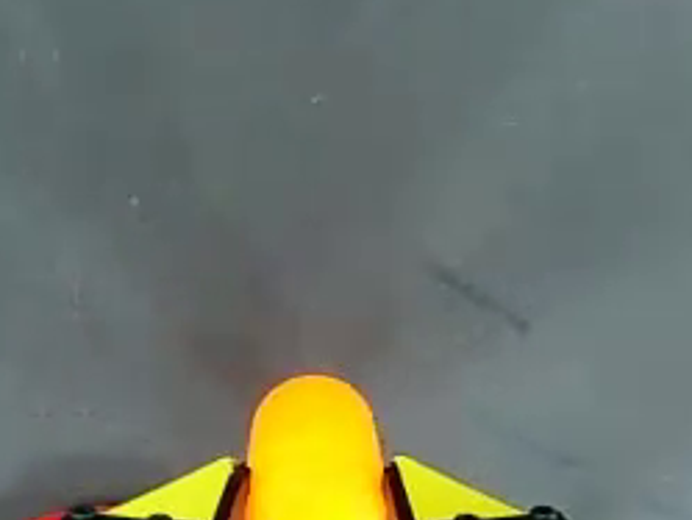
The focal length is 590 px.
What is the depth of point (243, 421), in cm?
16.8
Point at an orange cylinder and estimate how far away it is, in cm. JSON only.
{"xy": [312, 515], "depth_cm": 10.7}
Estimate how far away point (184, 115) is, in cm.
16.2
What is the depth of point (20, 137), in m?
0.158
